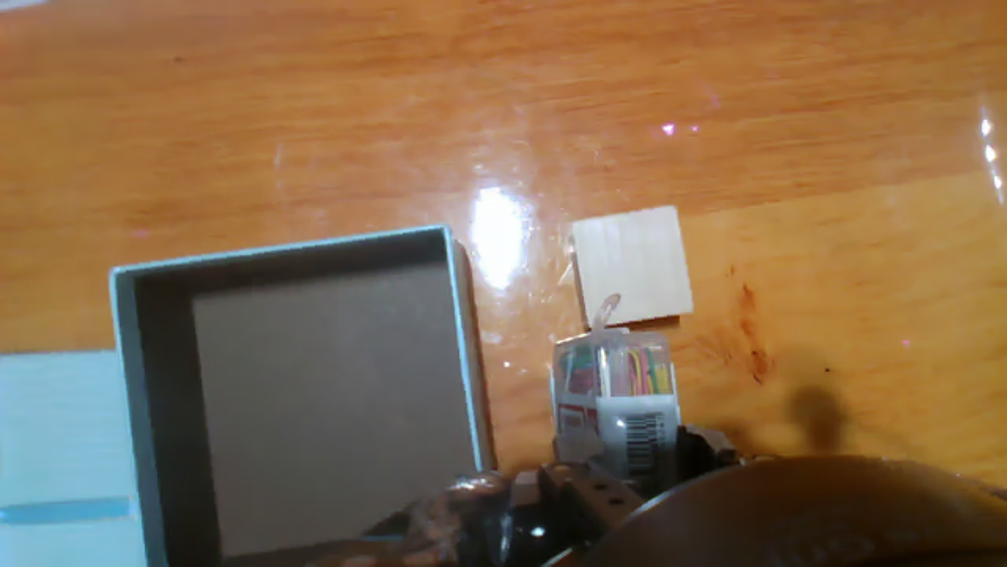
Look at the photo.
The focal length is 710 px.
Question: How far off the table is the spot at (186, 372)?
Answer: 1.6 cm

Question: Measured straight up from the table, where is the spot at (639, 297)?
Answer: 4.2 cm

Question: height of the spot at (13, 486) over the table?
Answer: 3.9 cm

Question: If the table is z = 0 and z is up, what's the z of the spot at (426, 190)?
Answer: 0.0 cm

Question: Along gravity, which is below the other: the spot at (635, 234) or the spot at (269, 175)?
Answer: the spot at (269, 175)

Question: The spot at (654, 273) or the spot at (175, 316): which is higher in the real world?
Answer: the spot at (654, 273)

